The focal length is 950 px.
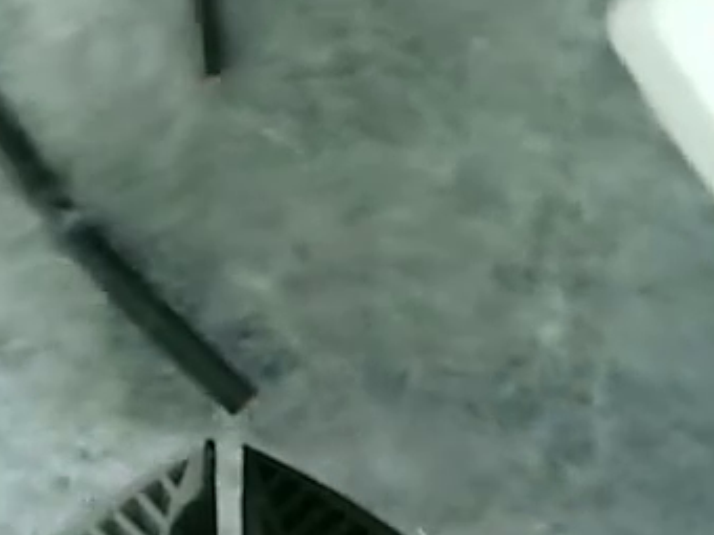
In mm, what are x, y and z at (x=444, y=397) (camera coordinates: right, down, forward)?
(12, 18, 129)

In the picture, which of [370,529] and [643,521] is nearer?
[370,529]

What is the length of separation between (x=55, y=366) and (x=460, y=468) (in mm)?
58

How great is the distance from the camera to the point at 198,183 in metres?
0.124

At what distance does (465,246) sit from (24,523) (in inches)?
2.91

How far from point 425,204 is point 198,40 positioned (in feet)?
0.116

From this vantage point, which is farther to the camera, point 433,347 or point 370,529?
point 433,347

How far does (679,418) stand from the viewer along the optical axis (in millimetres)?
129

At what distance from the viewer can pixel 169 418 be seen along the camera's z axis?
0.426ft

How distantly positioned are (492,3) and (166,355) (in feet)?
0.204

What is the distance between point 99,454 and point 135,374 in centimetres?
1.3

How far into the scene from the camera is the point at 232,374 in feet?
0.415

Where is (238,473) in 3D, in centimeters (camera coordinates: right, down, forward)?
(-1.7, 2.9, 13.2)

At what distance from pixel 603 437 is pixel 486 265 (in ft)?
0.095

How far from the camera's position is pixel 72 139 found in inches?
4.86

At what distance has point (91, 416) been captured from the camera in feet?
0.426

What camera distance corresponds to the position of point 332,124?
12.3cm

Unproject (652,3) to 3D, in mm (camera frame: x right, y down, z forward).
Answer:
(32, -28, 106)

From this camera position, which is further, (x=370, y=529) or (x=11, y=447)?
(x=11, y=447)

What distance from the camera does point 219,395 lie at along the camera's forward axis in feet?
0.415

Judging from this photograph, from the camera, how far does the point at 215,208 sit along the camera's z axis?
0.125 m
